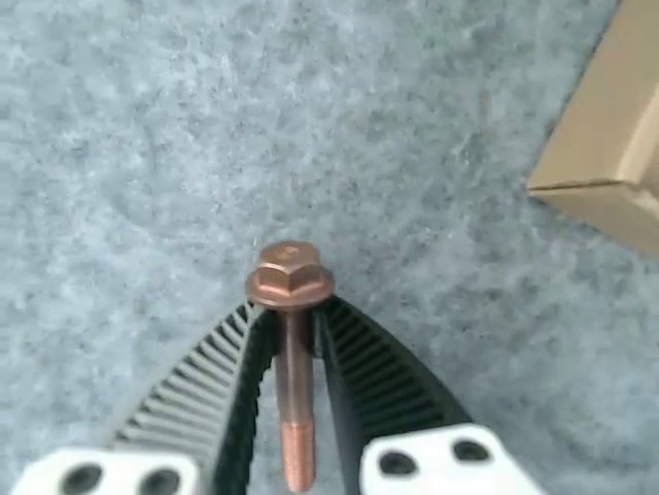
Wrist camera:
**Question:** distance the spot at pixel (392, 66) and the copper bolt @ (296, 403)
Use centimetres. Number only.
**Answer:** 9.5

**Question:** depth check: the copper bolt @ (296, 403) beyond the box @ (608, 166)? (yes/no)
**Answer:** Yes.

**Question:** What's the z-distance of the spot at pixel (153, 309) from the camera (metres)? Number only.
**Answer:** 0.133

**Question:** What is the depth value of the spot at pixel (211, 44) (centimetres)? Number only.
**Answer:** 12.7

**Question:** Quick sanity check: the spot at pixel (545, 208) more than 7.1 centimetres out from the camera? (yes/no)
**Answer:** Yes.

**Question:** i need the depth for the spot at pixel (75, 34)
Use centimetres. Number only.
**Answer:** 12.7

